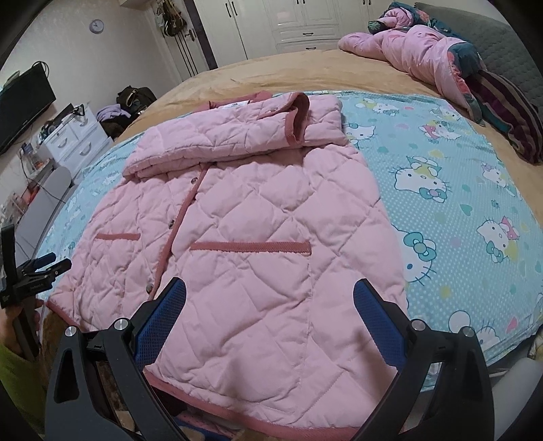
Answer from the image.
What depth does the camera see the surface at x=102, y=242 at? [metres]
0.283 metres
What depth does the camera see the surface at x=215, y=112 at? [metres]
0.390 metres
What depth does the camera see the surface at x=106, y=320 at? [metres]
0.200 metres
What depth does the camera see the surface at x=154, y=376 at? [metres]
0.158 metres
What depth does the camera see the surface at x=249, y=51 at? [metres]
1.914 metres
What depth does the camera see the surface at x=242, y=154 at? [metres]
0.325 metres
